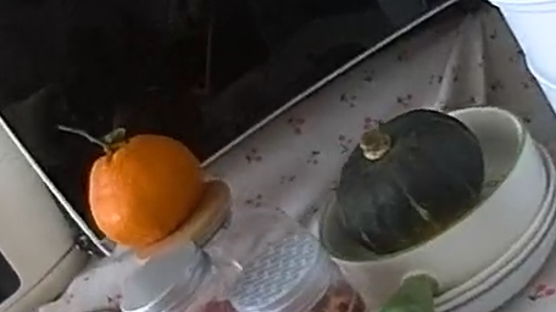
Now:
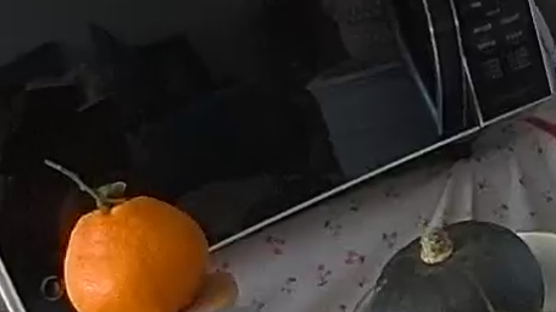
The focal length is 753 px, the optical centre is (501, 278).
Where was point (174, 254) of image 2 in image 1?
[164, 183]
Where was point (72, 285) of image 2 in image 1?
[97, 217]
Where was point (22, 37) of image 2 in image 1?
[31, 18]
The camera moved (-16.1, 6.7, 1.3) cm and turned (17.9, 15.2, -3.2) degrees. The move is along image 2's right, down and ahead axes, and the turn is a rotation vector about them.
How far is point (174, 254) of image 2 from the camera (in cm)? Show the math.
Same point in image 1: (164, 183)
Lens distortion: too large to triangulate
Depth by eye ≈ 36.6 cm
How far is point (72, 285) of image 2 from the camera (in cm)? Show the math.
Same point in image 1: (97, 217)
Lens distortion: too large to triangulate
Depth by eye ≈ 35.4 cm
